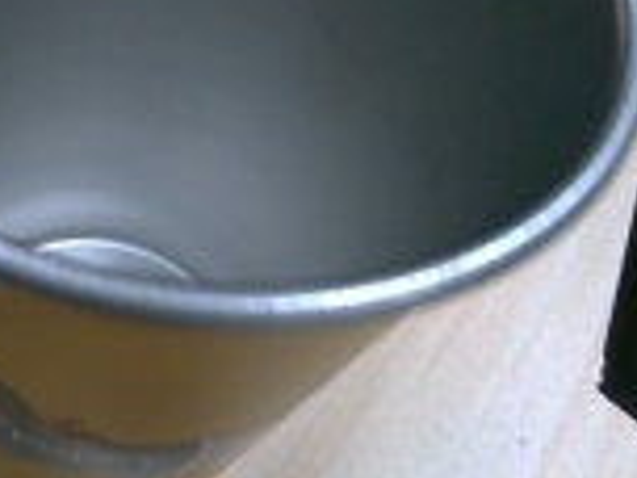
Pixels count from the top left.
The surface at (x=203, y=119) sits 15.5 centimetres from the camera.
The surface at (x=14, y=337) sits 7.2 centimetres from the camera.
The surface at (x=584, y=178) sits 7.6 centimetres from the camera.
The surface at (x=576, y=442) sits 19.7 centimetres from the camera.
